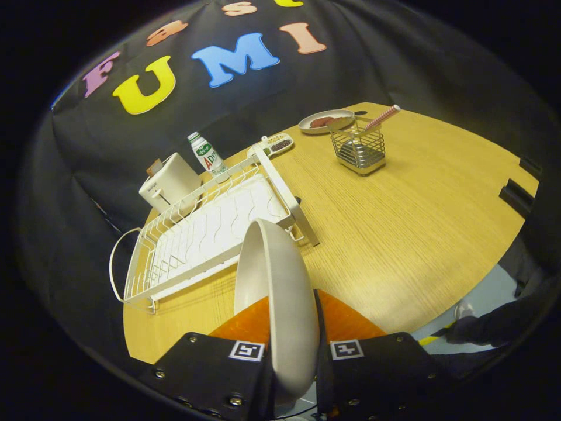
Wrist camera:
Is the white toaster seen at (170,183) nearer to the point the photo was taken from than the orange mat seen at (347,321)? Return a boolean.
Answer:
false
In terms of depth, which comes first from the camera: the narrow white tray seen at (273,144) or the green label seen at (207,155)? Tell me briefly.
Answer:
The green label.
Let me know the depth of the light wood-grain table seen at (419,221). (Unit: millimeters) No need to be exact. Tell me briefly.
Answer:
Depth: 194 millimetres.
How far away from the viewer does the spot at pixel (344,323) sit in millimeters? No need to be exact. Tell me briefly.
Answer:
Approximately 81 millimetres.
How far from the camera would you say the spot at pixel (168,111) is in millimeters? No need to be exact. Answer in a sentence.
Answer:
That's 631 millimetres.
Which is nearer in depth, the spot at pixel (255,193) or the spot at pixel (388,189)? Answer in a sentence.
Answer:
That would be the spot at pixel (388,189).
